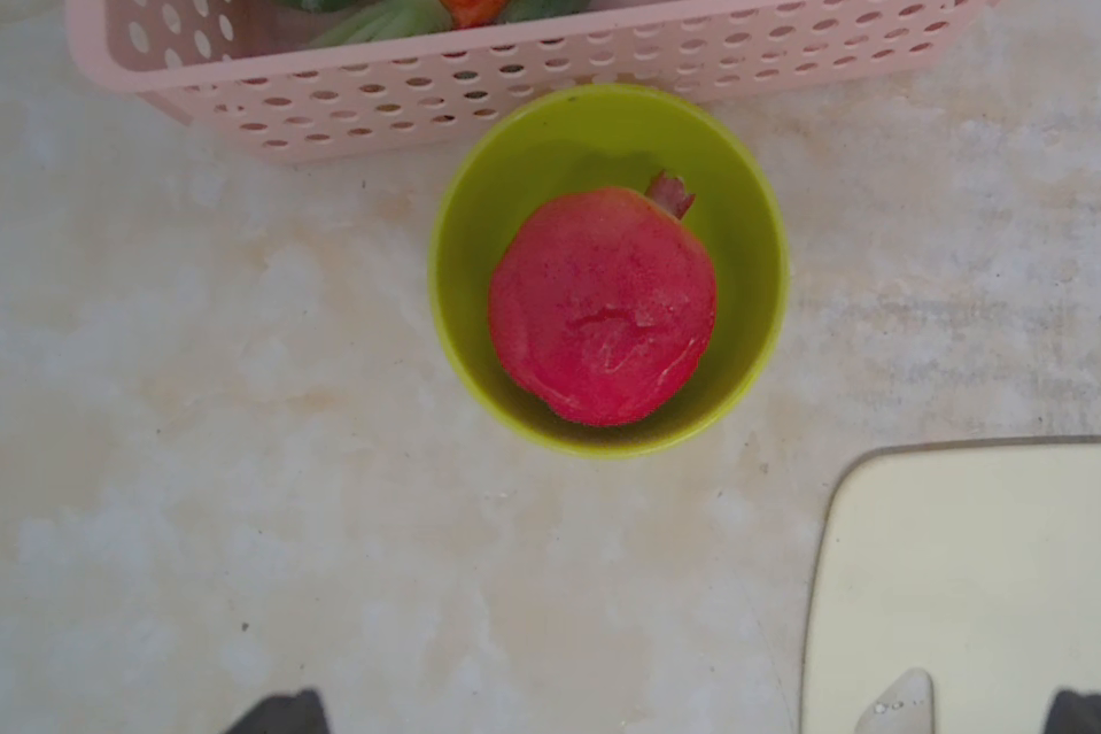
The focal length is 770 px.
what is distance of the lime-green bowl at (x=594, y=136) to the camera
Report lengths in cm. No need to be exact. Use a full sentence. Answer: The camera sees the lime-green bowl at (x=594, y=136) at a depth of 26 centimeters.
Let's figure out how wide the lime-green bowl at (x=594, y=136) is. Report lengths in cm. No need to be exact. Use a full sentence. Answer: The lime-green bowl at (x=594, y=136) has a width of 11 centimeters.
